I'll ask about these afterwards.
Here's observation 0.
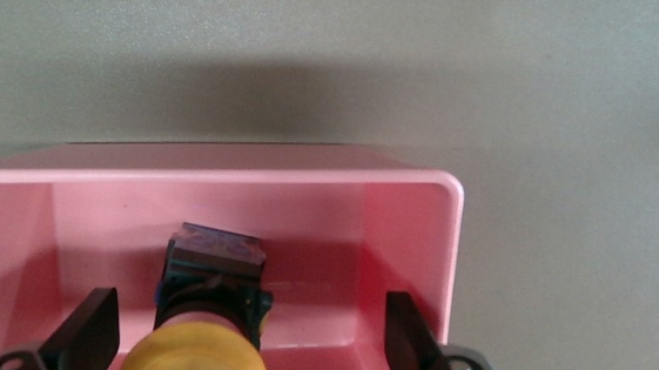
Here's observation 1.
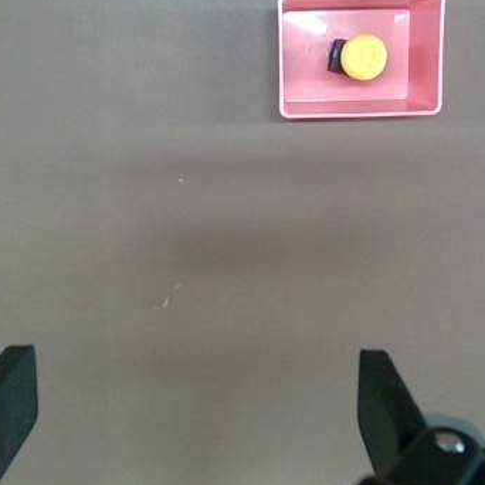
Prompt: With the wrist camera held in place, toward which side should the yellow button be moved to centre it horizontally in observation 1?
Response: Left

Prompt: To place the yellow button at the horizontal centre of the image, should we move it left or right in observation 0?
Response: Right

